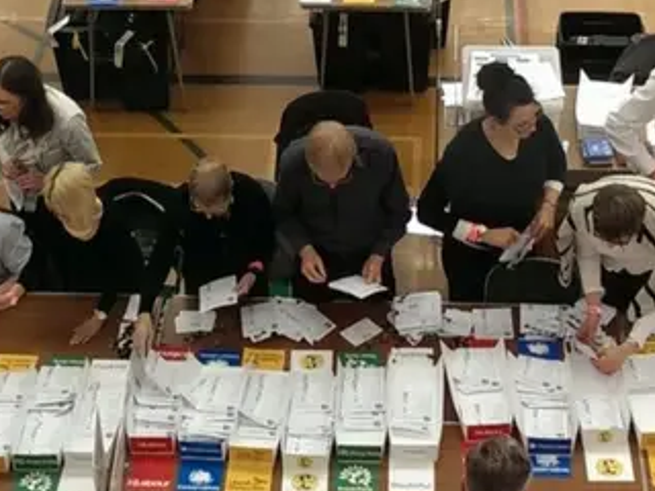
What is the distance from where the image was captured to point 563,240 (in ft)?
16.7

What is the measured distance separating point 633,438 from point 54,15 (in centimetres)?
452

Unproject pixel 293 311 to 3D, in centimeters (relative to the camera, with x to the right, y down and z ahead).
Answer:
(-13, 25, 514)

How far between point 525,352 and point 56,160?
2042mm

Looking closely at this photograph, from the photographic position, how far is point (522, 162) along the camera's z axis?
5.21 meters

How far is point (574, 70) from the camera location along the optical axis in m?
7.33

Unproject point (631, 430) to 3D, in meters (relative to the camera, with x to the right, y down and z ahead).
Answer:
(1.02, 0.62, 4.67)

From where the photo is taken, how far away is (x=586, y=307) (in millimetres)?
4991

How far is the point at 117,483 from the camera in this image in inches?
173

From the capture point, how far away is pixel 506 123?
5.03m

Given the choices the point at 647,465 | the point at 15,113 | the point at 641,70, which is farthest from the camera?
the point at 641,70

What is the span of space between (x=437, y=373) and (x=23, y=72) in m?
1.96

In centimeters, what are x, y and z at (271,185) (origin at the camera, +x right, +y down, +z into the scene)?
(-23, -25, 577)

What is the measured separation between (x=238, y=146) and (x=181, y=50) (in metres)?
1.02

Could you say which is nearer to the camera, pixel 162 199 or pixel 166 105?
pixel 162 199

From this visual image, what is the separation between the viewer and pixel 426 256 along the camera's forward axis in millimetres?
6795

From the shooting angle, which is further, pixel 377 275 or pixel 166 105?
pixel 166 105

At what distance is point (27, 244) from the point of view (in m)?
5.21

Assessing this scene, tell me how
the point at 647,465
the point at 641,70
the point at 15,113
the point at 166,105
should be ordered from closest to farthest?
the point at 647,465 < the point at 15,113 < the point at 641,70 < the point at 166,105

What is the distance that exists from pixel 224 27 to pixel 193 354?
3.96m

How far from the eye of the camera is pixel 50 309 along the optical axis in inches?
204

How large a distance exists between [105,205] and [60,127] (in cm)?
54
